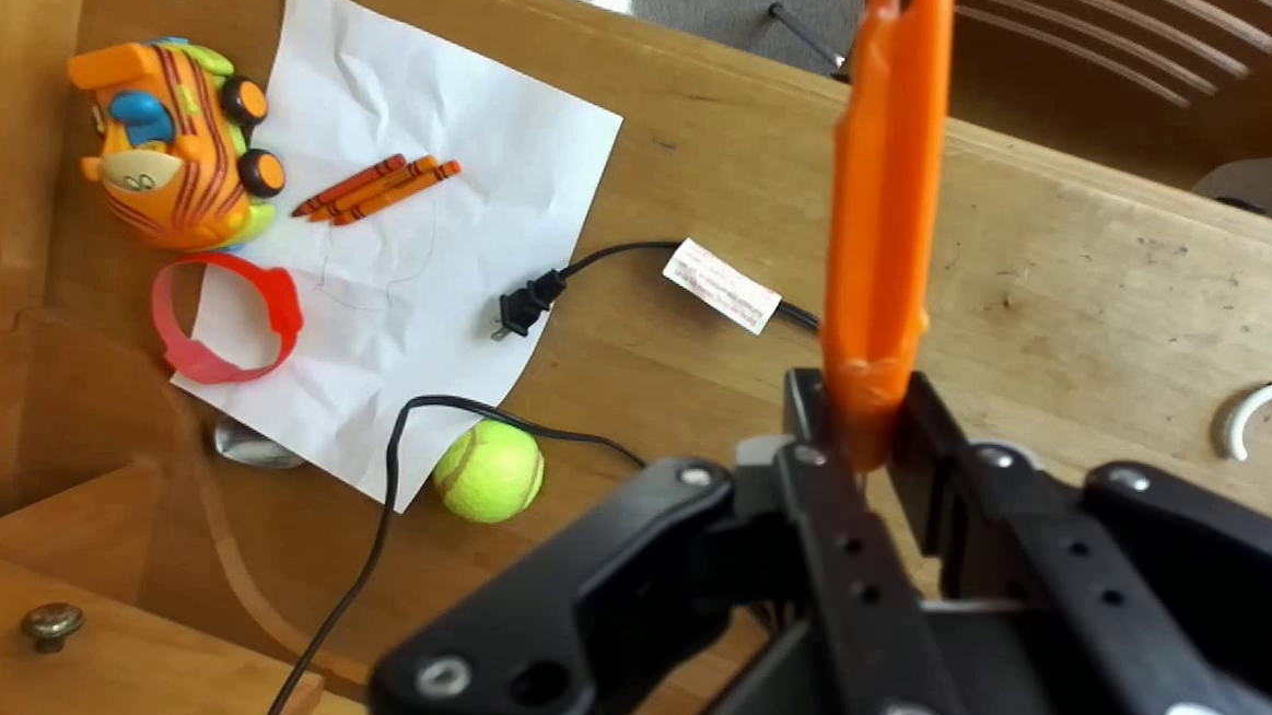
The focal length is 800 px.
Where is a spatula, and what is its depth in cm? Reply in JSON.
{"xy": [889, 183], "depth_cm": 13.4}
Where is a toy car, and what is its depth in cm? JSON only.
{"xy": [176, 145], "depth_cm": 44.2}
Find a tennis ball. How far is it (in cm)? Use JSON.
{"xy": [489, 471], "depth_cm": 46.2}
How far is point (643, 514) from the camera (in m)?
0.11
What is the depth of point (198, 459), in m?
0.53
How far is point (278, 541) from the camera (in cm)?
55.5
